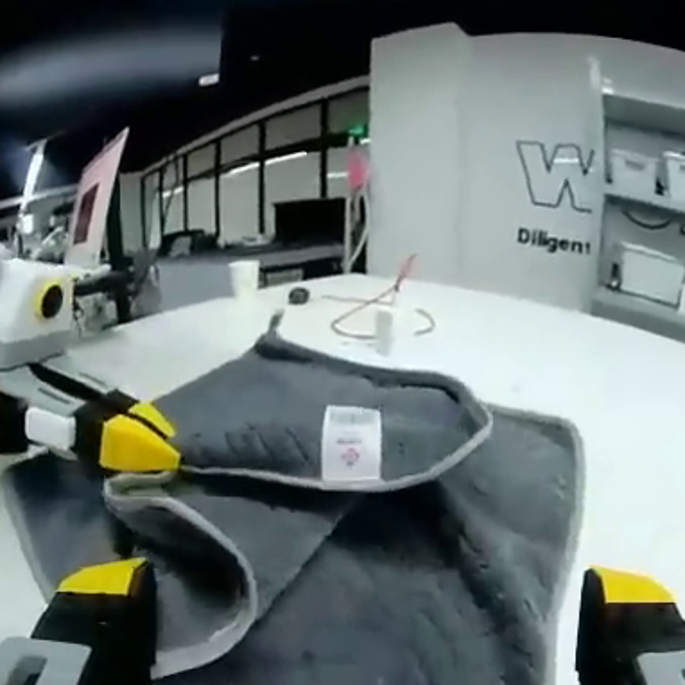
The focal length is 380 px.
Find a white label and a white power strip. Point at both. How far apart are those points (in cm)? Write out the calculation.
White label: at (350, 440), depth ≈ 20.5 cm
White power strip: at (382, 330), depth ≈ 45.9 cm
Difference in the image plane ≈ 11.1 cm
Depth difference = 45.9 − 20.5 = 25.4 cm
Straight-line distance = √(difference in the image plane² + depth difference²) = √(11.1² + 25.4²) = 27.7 cm
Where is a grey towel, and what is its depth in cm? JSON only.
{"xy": [427, 580], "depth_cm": 17.2}
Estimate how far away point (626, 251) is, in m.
1.53
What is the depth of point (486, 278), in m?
2.41
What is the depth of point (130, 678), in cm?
5.3
